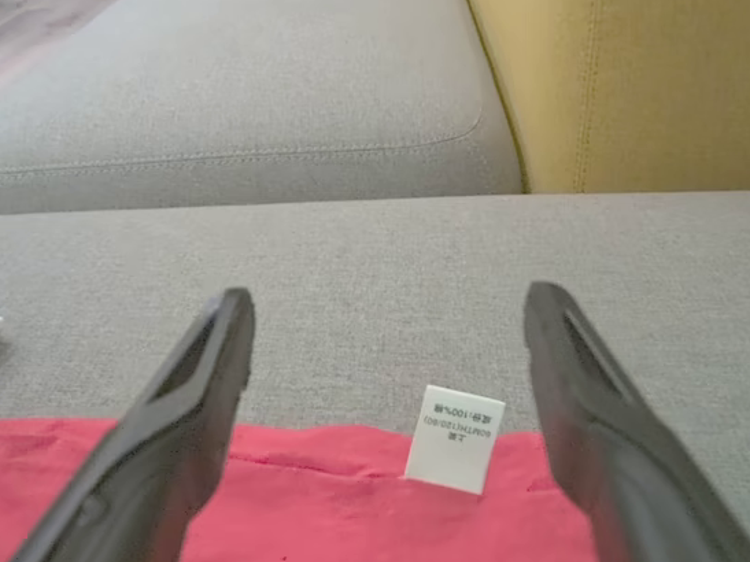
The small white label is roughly 2.6cm across.
